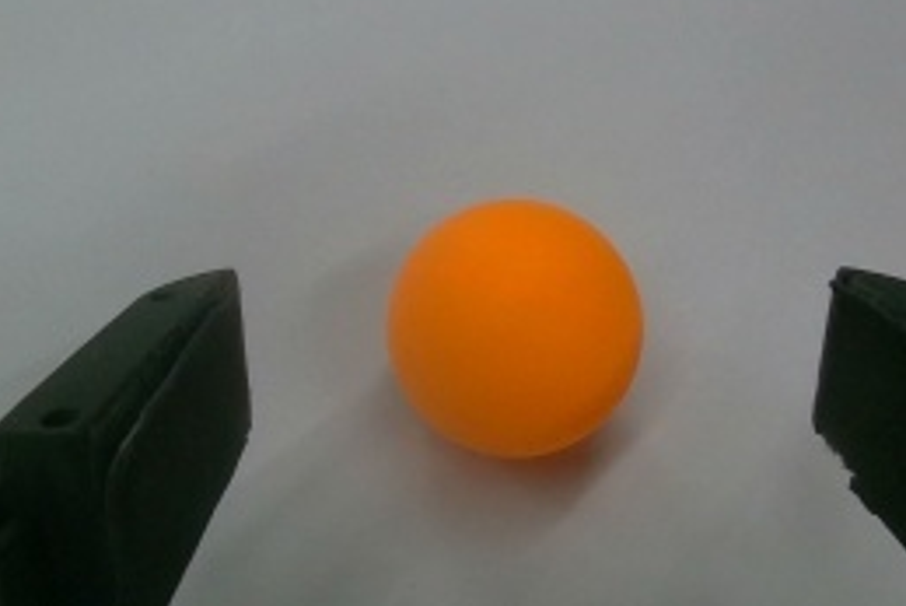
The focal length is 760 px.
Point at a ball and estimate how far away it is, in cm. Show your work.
Pixel: (515, 327)
Endpoints: (515, 201), (515, 460)
Size in pixels = 460 - 201 = 259 px
Real size ≈ 3.9 cm
Distance = focal length × real size / size in pixels = 760 × 3.9 / 259 = 11.4 cm
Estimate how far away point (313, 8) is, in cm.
19.7
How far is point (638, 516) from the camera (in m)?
0.126
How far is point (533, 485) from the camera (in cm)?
12.7
